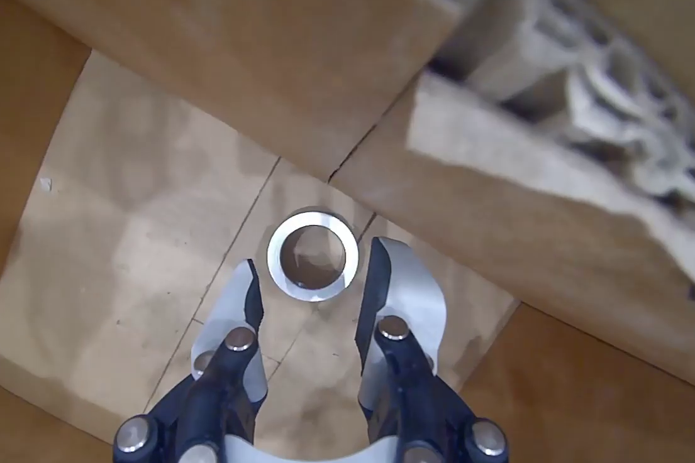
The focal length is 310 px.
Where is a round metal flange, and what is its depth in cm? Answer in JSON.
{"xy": [308, 218], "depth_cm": 16.9}
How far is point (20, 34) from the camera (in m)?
0.122
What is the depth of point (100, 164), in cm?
17.2
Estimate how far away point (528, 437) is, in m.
0.131
